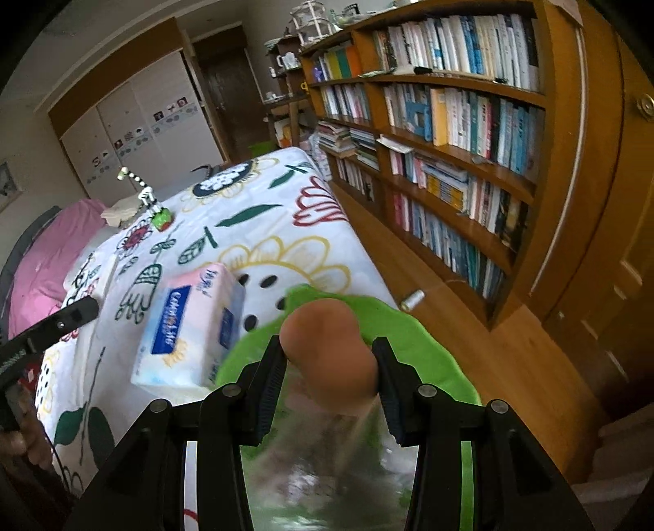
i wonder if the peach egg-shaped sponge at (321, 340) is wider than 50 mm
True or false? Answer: False.
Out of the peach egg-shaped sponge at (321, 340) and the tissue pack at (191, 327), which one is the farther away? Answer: The tissue pack.
